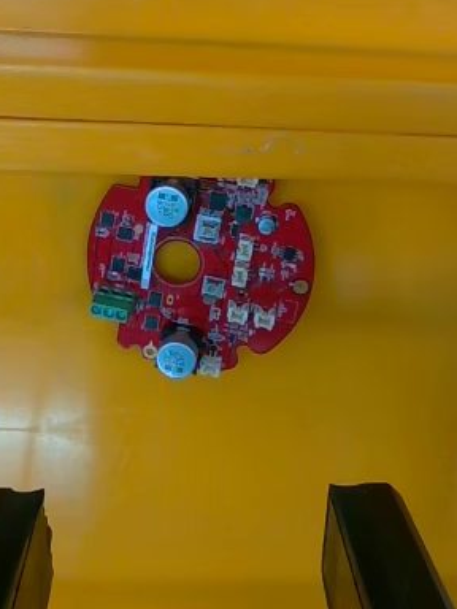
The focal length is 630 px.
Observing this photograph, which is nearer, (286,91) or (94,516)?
(286,91)

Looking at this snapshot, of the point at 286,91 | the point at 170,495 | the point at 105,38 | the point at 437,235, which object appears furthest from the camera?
the point at 170,495

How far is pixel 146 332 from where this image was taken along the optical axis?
261 millimetres

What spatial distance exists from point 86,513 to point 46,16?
0.742 feet

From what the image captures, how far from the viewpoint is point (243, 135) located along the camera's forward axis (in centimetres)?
17.4

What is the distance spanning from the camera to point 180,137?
17.2 cm

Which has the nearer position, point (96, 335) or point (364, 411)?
point (96, 335)

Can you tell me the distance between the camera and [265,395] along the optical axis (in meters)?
0.290

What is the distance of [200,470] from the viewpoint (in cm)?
30.6

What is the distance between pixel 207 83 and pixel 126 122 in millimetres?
25

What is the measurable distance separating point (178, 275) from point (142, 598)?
185 millimetres

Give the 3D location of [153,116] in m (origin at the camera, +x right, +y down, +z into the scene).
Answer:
(-0.021, -0.053, 0.169)

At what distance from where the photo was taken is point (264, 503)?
318 mm

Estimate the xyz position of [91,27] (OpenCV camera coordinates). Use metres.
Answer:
(-0.050, -0.100, 0.213)

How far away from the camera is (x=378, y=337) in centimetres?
28.2

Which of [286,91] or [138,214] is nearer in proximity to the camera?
[286,91]

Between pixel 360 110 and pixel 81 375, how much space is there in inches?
6.63

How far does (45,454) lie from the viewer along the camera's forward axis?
0.294 m

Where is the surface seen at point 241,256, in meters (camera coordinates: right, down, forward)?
(0.005, -0.019, 0.244)

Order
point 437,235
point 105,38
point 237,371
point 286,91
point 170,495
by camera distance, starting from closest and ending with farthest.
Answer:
point 286,91, point 105,38, point 437,235, point 237,371, point 170,495

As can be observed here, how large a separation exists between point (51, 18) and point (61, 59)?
0.164 feet

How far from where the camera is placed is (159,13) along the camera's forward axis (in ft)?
0.698

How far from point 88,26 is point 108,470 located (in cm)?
19.8
